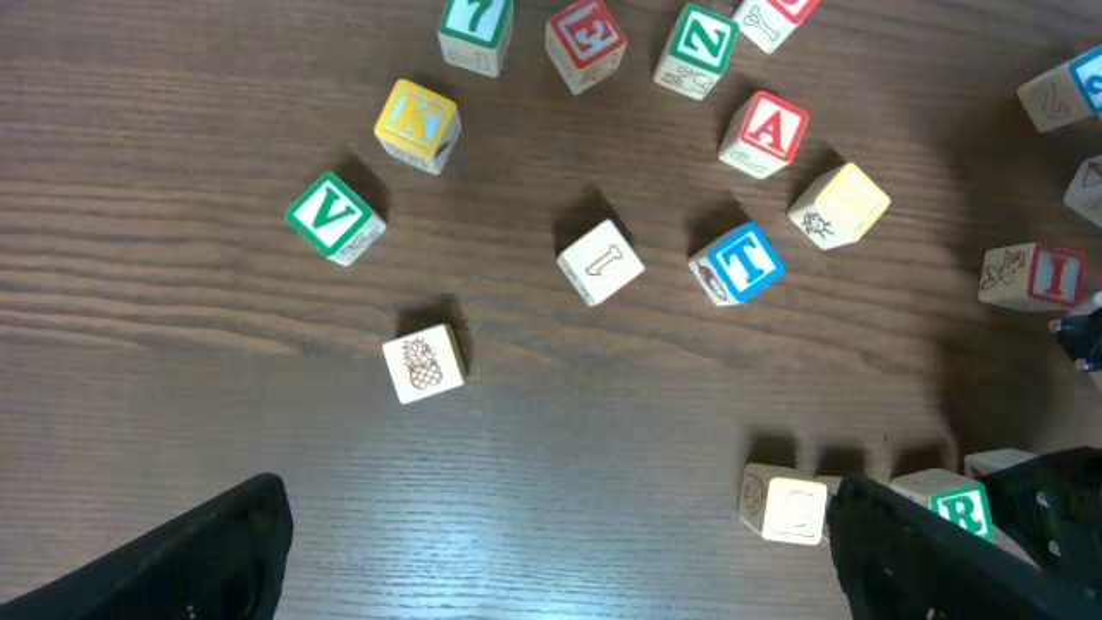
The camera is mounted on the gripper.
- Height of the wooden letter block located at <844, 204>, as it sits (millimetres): 31
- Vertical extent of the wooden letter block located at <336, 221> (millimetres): 31
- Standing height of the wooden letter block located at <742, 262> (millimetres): 31
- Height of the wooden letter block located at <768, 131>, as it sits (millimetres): 31
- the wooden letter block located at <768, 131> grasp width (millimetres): 35
